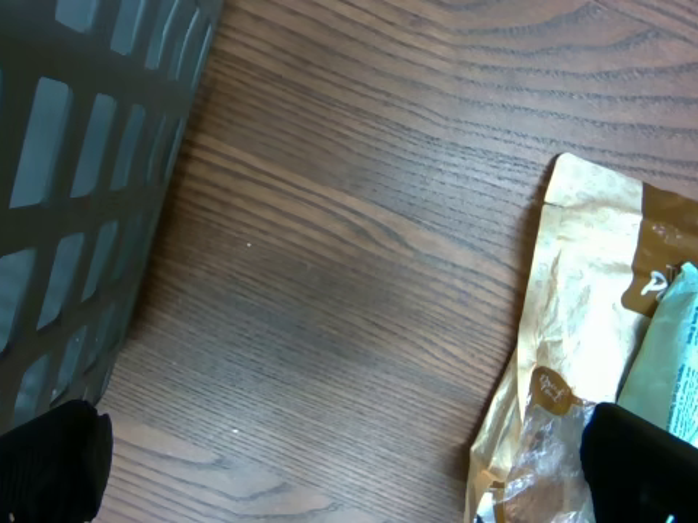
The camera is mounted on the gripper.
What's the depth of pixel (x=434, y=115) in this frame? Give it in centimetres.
Approximately 23 cm.
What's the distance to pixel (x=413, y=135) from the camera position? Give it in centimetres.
Approximately 23 cm.
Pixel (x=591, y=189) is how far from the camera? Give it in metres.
Approximately 0.23 m.
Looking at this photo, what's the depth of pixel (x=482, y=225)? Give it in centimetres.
Approximately 24 cm.
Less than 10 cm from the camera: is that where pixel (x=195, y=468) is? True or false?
False.
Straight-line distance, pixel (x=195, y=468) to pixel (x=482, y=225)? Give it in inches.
Approximately 8 in.
